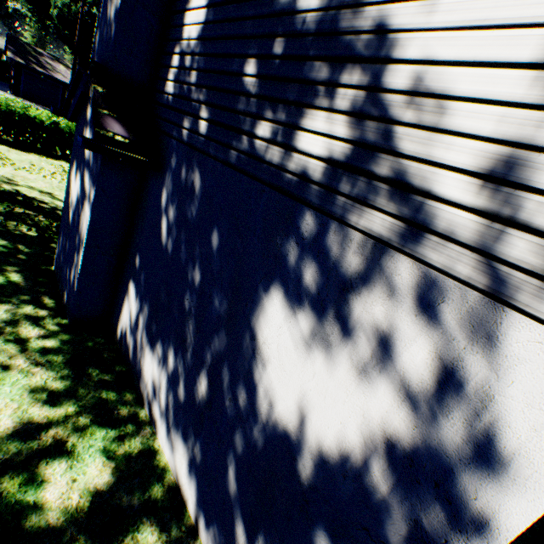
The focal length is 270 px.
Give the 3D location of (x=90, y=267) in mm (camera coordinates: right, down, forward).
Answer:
(-2963, -76, 4441)

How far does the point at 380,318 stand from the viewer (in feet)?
5.53

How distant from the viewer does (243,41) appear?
2715mm

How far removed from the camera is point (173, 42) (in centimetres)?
376

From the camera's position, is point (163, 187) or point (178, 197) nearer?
point (178, 197)

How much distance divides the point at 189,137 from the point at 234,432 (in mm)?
3348

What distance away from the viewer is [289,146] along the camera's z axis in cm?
225

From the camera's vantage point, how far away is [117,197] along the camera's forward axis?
13.7ft

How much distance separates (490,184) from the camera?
134 cm

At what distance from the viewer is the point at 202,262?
10.0 ft

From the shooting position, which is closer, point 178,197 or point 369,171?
point 369,171

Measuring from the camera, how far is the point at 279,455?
2.19 metres

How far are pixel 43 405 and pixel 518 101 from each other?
5.17m

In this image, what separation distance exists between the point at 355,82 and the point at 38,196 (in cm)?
1086

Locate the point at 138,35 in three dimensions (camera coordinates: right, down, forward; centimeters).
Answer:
(-185, -329, 378)

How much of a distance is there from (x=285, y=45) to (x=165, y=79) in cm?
241

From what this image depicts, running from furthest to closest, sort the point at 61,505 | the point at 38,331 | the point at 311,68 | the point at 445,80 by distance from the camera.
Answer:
the point at 38,331
the point at 61,505
the point at 311,68
the point at 445,80

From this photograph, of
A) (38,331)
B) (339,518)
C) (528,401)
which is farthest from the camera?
(38,331)

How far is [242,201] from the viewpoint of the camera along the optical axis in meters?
2.62

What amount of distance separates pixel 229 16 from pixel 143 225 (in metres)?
2.85

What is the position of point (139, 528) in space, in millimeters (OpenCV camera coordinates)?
(-1336, 2591, 2750)

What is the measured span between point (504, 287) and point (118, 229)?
15.8 ft

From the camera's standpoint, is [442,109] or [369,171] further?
[369,171]
